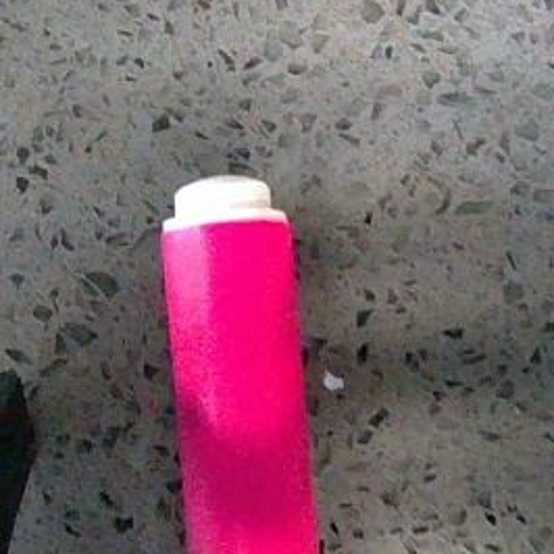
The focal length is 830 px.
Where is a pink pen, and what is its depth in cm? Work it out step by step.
Pixel: (230, 278)
Edges: (181, 449), (307, 438)
Apparent span = sqrt((307 - 181)**2 + (449 - 438)**2) = 126 px
Actual span ~ 1.5 cm
Depth = focal length * actual span / apparent span = 830 * 1.5 / 126 = 9.9 cm
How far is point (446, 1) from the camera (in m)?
0.110
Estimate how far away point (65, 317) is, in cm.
10.4
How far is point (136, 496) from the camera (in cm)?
10.3
